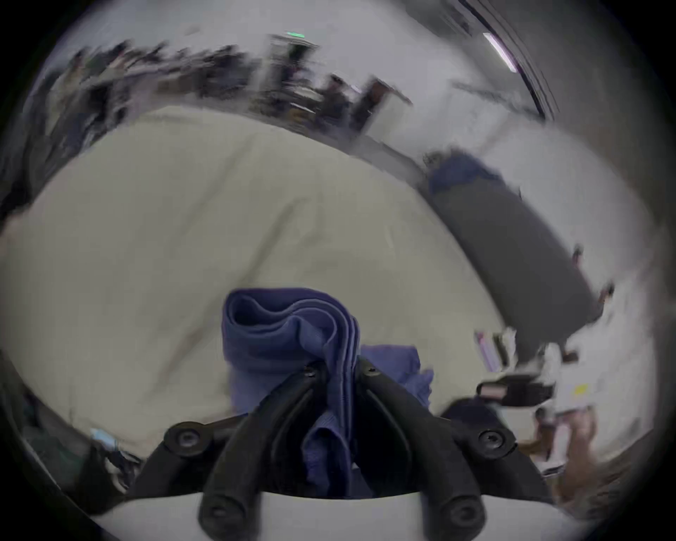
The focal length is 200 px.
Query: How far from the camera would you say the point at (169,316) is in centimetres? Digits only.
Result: 24.4
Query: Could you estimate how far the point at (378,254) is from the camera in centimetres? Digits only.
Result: 62.5
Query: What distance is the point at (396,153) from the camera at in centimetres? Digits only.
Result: 678.6
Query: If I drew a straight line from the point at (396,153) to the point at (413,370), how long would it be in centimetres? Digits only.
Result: 829.6
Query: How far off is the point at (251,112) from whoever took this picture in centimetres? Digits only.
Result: 281.1
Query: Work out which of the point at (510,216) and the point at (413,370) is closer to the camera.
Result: point at (413,370)
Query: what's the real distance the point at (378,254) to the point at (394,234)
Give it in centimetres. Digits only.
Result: 20.7
